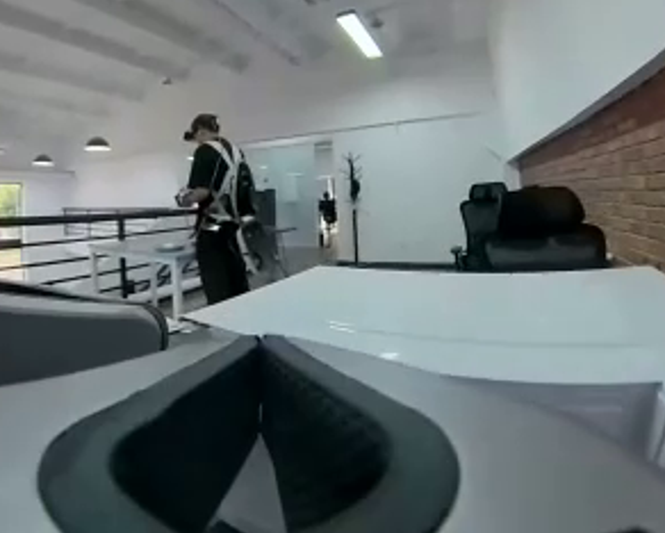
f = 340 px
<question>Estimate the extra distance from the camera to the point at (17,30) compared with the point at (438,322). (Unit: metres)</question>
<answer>2.07m</answer>
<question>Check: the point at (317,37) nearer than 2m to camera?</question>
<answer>no</answer>
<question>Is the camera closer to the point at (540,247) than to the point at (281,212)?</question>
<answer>yes</answer>
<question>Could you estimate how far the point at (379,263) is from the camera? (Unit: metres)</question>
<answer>5.00m</answer>
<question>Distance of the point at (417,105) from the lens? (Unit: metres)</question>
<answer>4.39m</answer>
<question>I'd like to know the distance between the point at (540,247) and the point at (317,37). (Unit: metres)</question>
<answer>4.25m</answer>
